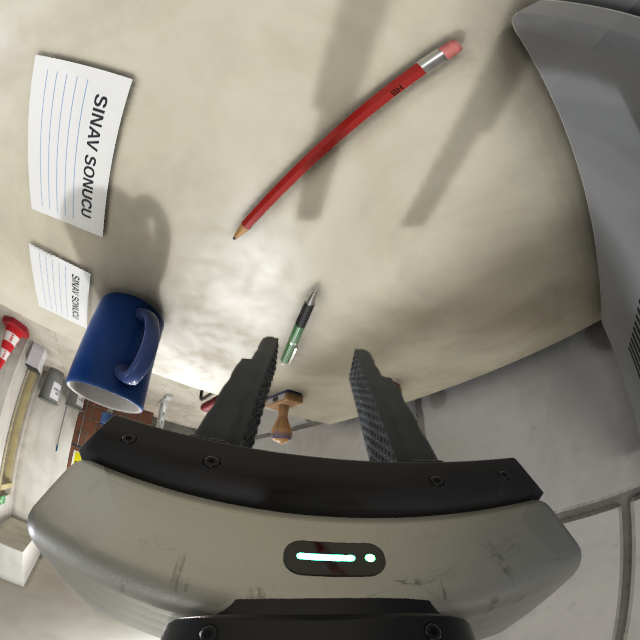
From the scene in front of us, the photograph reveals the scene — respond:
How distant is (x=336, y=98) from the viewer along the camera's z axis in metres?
0.116

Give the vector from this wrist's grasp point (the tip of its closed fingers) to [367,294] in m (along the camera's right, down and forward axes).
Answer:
(0.043, -0.048, 0.035)

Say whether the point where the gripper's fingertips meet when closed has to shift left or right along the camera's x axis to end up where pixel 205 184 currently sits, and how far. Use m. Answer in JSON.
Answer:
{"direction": "left", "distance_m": 0.065}

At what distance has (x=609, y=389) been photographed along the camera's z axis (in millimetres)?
243

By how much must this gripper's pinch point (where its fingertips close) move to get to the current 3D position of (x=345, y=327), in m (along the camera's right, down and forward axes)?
(0.028, -0.020, 0.077)

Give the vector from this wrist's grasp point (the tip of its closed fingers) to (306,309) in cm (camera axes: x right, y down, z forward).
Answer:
(-0.7, -3.6, 3.9)

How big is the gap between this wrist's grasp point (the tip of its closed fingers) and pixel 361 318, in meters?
0.082

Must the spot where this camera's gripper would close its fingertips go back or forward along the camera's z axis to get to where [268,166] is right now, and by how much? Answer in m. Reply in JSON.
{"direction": "back", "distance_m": 0.058}

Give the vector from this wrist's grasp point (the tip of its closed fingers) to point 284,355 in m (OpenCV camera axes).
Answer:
(-0.034, 0.011, 0.109)

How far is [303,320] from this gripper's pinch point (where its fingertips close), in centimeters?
5.9

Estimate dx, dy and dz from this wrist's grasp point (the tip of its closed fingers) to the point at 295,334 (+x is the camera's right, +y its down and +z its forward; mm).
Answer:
(-19, -14, 71)

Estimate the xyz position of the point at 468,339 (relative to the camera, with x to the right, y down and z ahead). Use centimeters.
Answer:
(16.5, 2.2, 30.2)

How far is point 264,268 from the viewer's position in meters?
0.218

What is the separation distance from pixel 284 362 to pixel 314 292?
0.404 feet

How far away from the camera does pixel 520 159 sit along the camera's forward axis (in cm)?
13.0

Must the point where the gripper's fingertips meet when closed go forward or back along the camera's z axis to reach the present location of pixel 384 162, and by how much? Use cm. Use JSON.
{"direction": "back", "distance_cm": 6.1}

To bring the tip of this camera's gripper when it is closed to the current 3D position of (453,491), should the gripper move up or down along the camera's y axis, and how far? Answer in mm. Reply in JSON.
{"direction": "down", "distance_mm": 17}

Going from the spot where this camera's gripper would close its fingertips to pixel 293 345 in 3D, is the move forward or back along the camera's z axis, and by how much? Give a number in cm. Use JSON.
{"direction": "forward", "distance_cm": 8.8}
